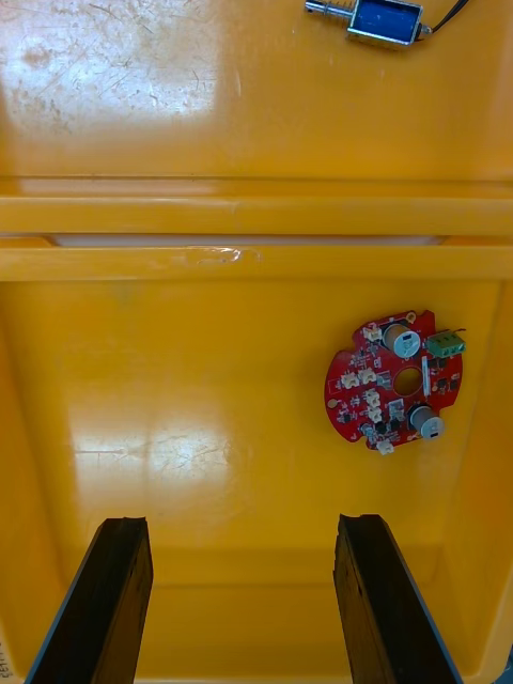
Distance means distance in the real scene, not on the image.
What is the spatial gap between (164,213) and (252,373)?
0.411ft

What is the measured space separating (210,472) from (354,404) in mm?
111

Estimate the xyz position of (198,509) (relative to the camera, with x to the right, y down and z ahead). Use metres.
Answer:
(-0.035, 0.128, 0.303)

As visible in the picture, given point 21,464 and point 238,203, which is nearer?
point 238,203

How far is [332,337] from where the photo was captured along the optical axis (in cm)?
25.5

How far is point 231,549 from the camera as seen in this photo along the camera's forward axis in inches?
12.51

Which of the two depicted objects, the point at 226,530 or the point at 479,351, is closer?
the point at 479,351

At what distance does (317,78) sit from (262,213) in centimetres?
9.0

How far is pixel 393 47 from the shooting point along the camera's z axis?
200mm

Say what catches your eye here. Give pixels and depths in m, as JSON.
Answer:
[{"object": "round red circuit board", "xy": [397, 381], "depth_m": 0.262}]

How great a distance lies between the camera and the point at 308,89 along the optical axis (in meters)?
0.206

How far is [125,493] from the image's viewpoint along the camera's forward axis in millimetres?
296

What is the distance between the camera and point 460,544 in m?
0.298

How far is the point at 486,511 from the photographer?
267 millimetres

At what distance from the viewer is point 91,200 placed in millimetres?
168

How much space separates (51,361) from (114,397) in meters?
0.044

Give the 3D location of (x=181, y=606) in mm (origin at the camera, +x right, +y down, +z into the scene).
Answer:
(-52, 218, 329)

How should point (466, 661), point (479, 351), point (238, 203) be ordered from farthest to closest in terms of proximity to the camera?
point (466, 661) > point (479, 351) > point (238, 203)
